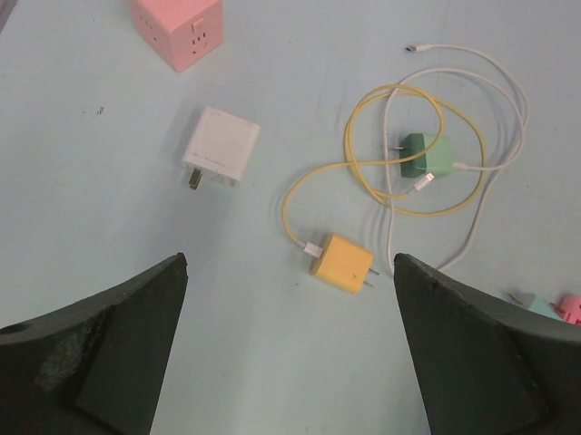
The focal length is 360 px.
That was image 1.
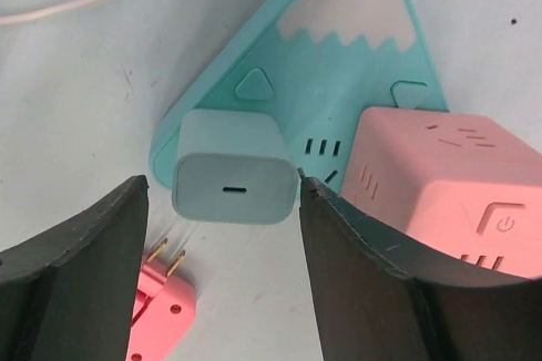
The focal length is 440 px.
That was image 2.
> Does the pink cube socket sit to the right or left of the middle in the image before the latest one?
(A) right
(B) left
B
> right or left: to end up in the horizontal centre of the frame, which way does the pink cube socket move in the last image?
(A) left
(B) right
A
